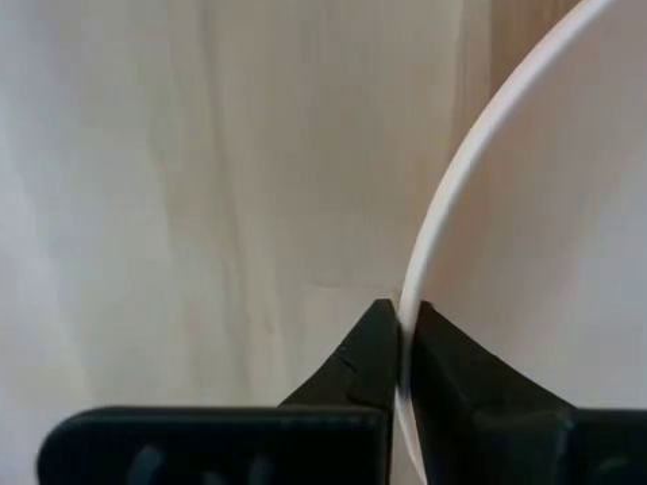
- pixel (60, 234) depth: 15 cm
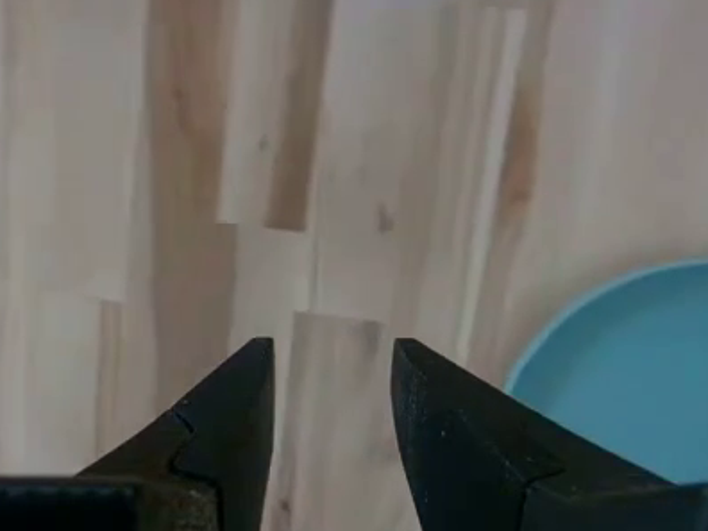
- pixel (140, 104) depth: 27 cm
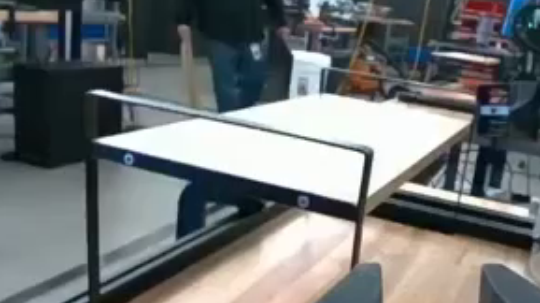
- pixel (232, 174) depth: 39 cm
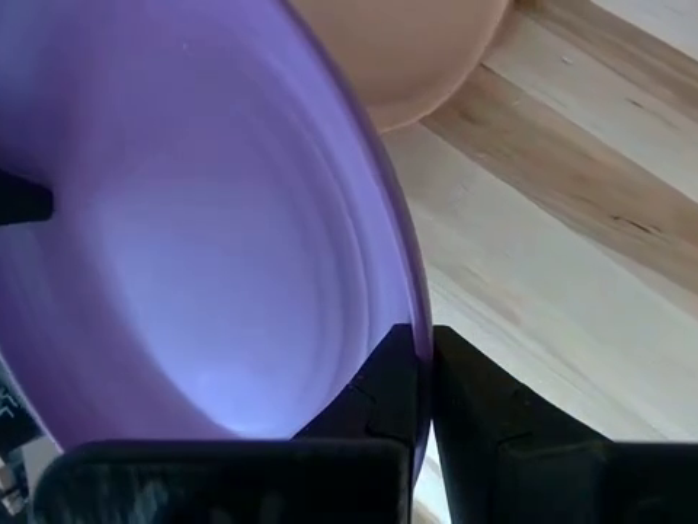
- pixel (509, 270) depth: 26 cm
